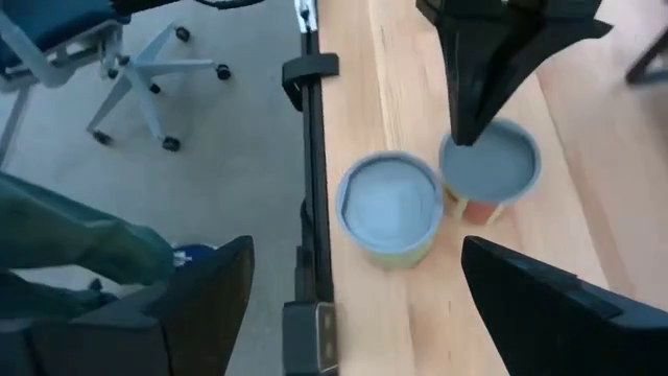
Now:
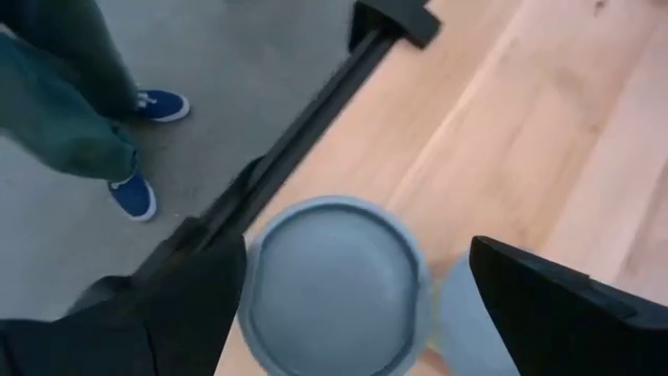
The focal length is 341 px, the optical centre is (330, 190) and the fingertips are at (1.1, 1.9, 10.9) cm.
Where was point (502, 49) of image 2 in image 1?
[378, 36]
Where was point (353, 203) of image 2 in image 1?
[367, 157]
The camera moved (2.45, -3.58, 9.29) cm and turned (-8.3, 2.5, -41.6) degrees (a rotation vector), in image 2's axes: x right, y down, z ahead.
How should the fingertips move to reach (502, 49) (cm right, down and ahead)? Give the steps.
Match in image 1: (378, 36)
Lens distortion: small
With the camera's turn undone = (378, 36) rotated by (8.3, -2.5, 41.6) degrees = (479, 51)
Shift in x = 479 - 502 = -23 px
Pixels from centre = 479 - 330 = 149 px
Depth = (focal length × move right - pixels from centre × move ahead) / shift = (341 × 2.45 - 149 × 9.29) / (-23) = (835.45 - 1384.21) / (-23) = -548.76 / (-23) = 23.9 cm
Right of the camera ≈ 12.2 cm
Down from the camera ≈ -10.0 cm
Offset = (right, down, depth) - fingertips = (12.2, -10.0, 23.9) - (1.1, 1.9, 10.9) = (11.1, -11.9, 13.0) cm
If I closed now, would that point be between the fingertips? no
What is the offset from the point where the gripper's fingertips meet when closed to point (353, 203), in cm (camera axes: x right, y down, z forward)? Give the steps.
Match in image 1: (367, 157)
Lens distortion: small
With the camera's turn undone = (367, 157) rotated by (8.3, -2.5, 41.6) degrees = (384, 139)
Shift in y = 139 - 203 = -64 px
Pixels from centre = 139 - 190 = -51 px
Depth = (focal length × move down - pixels from centre × move ahead) / shift = (341 × (-3.58) - (-51) × 9.29) / (-64) = (-1220.78 - (-473.79)) / (-64) = -746.99 / (-64) = 11.7 cm
Right of the camera = (x - centre x) × depth / focal length = (353 - 330) × 11.7 / 341 = 0.8 cm
Down from the camera = (y - centre y) × depth / focal length = (203 - 190) × 11.7 / 341 = 0.4 cm
Offset = (right, down, depth) - fingertips = (0.8, 0.4, 11.7) - (1.1, 1.9, 10.9) = (-0.3, -1.5, 0.8) cm
If I closed now, would that point be between the fingertips? maybe
